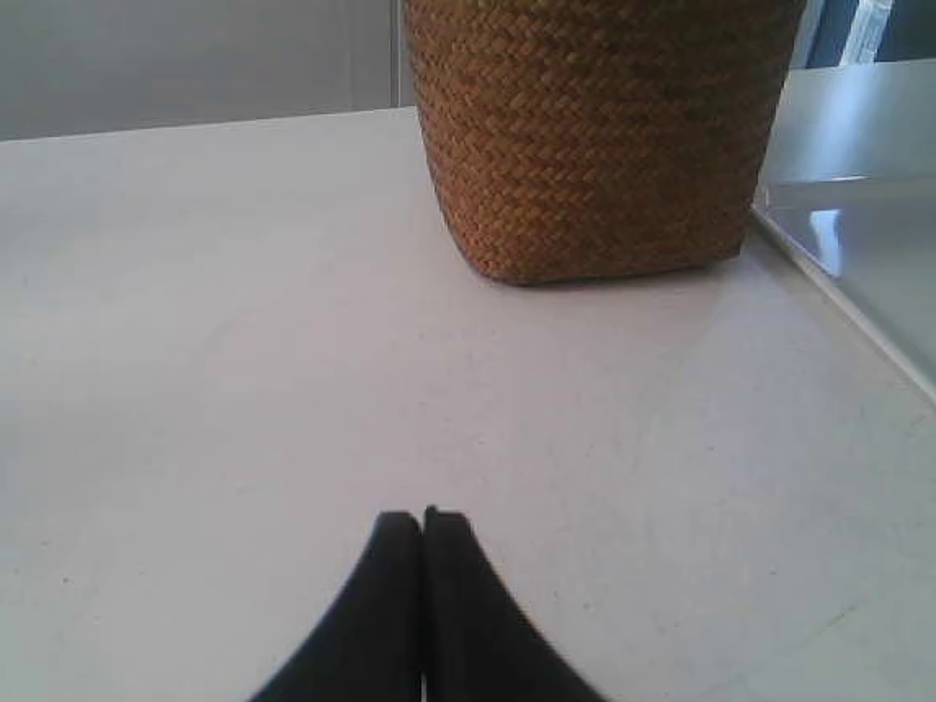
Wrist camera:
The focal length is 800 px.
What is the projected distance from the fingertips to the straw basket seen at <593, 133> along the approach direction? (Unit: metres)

0.308 m.

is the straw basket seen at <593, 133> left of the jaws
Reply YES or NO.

NO.

